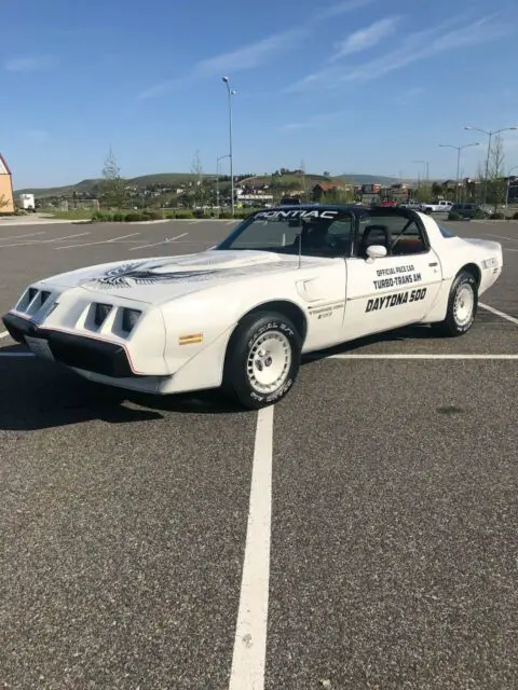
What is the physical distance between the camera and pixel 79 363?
3.71m

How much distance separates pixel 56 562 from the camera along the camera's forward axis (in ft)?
8.23

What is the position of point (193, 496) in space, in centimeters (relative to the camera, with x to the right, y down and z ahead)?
(-34, 79, 304)

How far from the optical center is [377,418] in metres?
4.05

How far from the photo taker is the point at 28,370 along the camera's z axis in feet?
17.1

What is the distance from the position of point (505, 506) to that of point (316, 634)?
1348 millimetres

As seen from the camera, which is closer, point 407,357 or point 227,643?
point 227,643

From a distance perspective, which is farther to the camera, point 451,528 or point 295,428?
point 295,428

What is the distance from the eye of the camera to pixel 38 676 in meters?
1.91

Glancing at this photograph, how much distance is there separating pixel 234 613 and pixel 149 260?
3.48 metres

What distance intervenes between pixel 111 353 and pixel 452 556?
2.13 m

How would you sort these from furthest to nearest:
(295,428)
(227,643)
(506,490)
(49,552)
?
(295,428) → (506,490) → (49,552) → (227,643)

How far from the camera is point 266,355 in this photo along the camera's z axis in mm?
4145

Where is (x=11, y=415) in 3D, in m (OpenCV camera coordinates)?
(-1.75, 0.50, 4.13)

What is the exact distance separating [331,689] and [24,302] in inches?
143

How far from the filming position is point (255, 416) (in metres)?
4.08

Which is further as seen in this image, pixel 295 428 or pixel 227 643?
pixel 295 428

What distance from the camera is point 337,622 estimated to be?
7.03 feet

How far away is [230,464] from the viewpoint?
3389 mm

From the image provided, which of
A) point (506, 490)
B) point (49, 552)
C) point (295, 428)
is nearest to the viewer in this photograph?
point (49, 552)

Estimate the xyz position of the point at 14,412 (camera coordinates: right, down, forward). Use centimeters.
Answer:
(-175, 48, 419)

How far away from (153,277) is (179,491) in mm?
1686

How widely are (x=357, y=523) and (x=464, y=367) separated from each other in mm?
2931
